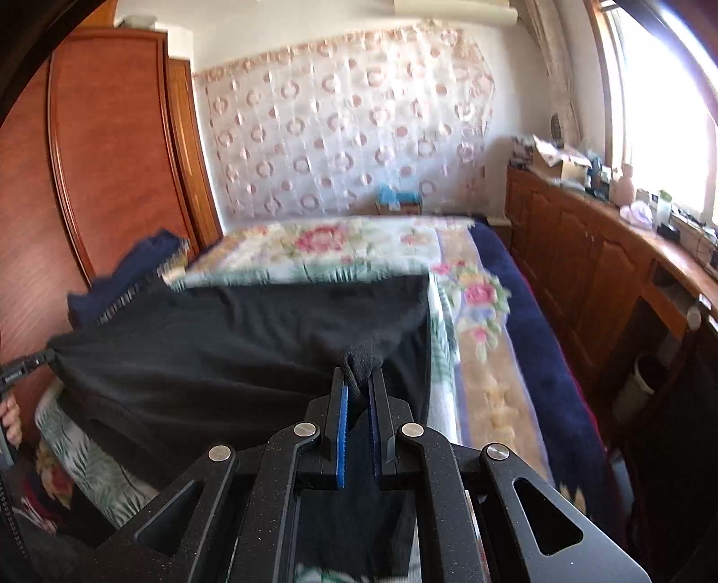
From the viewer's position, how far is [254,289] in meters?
0.436

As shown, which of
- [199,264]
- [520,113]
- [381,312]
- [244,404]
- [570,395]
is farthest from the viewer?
[520,113]

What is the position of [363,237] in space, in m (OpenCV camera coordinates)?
(0.020, -0.311, 1.245)

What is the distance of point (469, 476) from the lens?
5.9 centimetres

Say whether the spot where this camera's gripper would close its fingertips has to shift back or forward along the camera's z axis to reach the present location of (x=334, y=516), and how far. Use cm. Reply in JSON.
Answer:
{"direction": "forward", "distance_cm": 4.0}

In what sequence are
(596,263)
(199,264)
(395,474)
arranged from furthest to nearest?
1. (199,264)
2. (596,263)
3. (395,474)

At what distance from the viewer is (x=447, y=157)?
1711 millimetres

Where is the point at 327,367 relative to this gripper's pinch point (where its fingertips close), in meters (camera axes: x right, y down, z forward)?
(-0.033, 0.025, 0.151)

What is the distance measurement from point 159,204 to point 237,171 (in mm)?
1107

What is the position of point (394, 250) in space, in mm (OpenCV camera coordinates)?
(143, -225, 1114)

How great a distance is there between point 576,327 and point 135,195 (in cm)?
213.4

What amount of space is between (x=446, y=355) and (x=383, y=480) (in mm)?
247

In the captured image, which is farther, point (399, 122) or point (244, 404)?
point (399, 122)

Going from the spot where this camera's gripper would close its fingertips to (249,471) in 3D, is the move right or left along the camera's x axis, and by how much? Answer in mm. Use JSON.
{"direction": "left", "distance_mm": 30}

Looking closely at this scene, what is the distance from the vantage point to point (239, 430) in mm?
225

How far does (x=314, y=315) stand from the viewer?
1.178 ft

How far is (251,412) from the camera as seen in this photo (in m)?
0.244

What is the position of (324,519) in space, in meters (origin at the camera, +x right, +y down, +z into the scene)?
(-0.027, 0.164, 0.167)

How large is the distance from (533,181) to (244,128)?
209.3 cm

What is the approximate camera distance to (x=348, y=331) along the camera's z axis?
12.72 inches

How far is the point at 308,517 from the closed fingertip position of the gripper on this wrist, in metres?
0.139

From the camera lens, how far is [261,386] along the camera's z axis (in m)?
0.270

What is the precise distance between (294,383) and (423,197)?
1.940 m

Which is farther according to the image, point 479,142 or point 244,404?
point 479,142

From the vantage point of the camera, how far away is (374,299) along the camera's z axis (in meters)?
0.366

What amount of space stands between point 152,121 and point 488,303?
1.620m

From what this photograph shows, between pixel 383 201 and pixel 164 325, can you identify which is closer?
pixel 164 325
